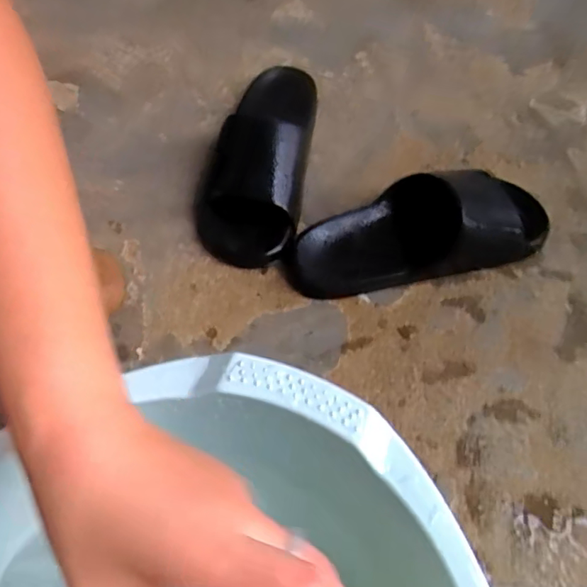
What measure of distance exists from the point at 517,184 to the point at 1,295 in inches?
21.09

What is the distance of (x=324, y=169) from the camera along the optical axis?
0.616 metres

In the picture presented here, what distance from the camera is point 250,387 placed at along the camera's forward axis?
333mm

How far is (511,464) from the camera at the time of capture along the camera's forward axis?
0.467 meters

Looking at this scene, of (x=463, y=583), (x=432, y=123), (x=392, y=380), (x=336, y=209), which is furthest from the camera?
(x=432, y=123)

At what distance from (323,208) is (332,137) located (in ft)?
0.374

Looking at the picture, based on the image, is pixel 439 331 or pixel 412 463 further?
pixel 439 331

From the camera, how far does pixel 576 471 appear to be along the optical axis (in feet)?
1.515

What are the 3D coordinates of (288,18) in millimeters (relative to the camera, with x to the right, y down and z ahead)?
(-7, -370, 737)

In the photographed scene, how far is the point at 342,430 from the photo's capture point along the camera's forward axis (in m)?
0.323

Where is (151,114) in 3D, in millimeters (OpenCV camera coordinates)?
(-168, -211, 649)

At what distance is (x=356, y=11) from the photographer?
29.95 inches

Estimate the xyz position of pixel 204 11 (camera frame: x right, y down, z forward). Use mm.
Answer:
(-121, -385, 750)

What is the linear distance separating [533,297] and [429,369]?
138 millimetres

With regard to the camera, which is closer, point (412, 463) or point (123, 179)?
point (412, 463)

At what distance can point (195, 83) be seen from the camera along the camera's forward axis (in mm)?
670

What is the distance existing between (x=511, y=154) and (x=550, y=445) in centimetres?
32.5

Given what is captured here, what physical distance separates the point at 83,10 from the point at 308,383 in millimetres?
643

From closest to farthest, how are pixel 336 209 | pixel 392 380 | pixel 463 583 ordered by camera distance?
pixel 463 583 → pixel 392 380 → pixel 336 209

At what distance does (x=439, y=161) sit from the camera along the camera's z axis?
614 millimetres

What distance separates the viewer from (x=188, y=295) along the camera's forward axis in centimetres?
53.7

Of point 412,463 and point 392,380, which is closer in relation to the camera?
point 412,463

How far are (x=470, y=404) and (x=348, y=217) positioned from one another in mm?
212
